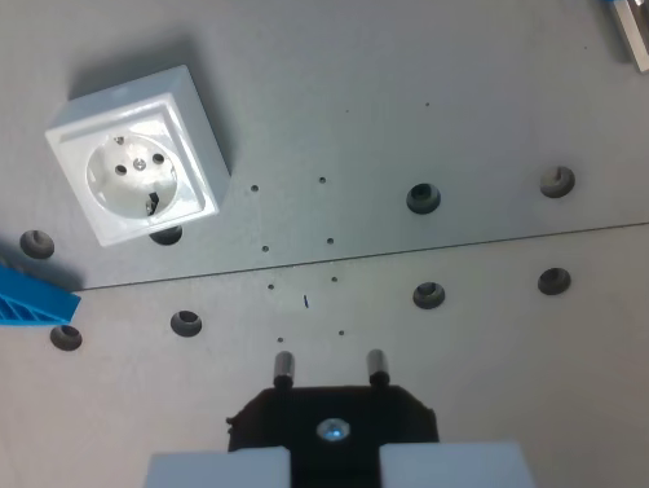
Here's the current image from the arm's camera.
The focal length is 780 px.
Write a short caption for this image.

Gripper facing a white socket on metal

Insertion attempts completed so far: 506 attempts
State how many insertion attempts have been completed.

506 attempts

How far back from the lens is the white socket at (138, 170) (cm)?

37.5 centimeters

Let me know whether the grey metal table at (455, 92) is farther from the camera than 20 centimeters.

yes

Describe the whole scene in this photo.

A white square power socket sits on a grey metal surface dotted with round holes and split by a thin seam. A blue object pokes in from the left edge, and part of a metallic item shows in the top right corner. At the bottom, a dark gripper with two metal prongs reaches into view.

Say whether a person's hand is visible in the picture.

No, there isn't one.

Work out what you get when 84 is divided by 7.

84 divided by 7 is 12.

